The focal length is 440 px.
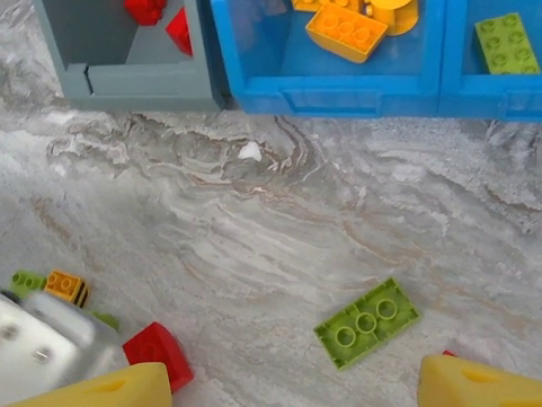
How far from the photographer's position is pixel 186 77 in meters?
0.354

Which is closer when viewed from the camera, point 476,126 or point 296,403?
point 296,403

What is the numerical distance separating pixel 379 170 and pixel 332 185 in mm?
37

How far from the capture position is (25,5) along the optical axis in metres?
0.563

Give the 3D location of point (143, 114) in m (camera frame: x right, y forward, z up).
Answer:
(-0.124, 0.435, 0.086)

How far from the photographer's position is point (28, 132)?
476 mm

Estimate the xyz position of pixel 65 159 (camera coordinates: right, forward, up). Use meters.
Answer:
(-0.203, 0.445, 0.043)

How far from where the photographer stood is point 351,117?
0.338 m

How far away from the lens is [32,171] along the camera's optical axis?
45.3 cm

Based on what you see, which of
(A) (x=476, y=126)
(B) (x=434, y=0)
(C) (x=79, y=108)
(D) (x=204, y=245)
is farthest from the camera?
(C) (x=79, y=108)

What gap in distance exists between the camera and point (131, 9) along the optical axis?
45.7cm

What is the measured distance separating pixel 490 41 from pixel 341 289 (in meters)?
0.215

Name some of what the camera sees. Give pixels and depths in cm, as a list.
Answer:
- gray container (117, 80): 38.3 cm
- blue container (378, 95): 30.2 cm
- flat lime lego (366, 321): 28.4 cm

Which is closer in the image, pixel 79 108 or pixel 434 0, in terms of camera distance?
pixel 434 0

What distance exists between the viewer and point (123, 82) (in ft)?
1.254

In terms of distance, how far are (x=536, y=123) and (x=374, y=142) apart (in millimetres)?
118

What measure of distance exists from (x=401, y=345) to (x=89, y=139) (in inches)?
13.72

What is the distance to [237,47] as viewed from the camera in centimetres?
31.9
